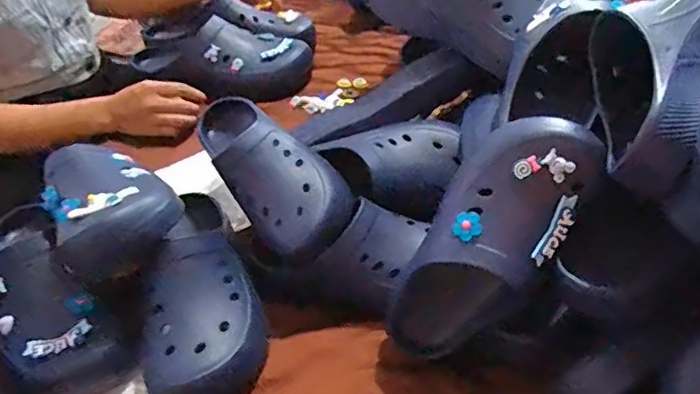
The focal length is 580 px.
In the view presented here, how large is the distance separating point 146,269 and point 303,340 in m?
0.168

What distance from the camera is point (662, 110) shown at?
39.5 cm

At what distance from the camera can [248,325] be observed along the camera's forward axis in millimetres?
574

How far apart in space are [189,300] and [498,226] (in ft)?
0.999

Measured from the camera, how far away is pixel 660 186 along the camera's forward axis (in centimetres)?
44.0

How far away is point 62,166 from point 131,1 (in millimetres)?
617

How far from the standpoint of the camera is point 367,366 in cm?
56.7

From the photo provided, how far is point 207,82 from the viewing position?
98.2cm

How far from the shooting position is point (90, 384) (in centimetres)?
57.6

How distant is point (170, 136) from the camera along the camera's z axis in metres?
0.925

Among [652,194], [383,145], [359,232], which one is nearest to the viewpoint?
[652,194]

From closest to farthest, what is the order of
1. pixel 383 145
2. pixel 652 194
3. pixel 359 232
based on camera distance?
pixel 652 194, pixel 359 232, pixel 383 145

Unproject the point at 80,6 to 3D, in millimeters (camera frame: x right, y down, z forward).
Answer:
(-441, -312, 1023)

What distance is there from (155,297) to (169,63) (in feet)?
1.807

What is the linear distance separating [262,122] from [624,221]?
1.271ft

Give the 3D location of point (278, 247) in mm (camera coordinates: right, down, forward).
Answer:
(-73, 53, 606)

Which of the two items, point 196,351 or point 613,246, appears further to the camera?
point 196,351

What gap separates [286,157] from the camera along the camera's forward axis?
2.111 ft

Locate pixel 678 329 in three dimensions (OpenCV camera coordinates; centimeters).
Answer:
(25.7, 10.3, 42.7)

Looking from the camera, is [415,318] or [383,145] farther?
[383,145]

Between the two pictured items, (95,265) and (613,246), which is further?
(95,265)

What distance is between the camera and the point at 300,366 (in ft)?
1.886

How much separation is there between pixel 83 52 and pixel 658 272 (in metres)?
0.992
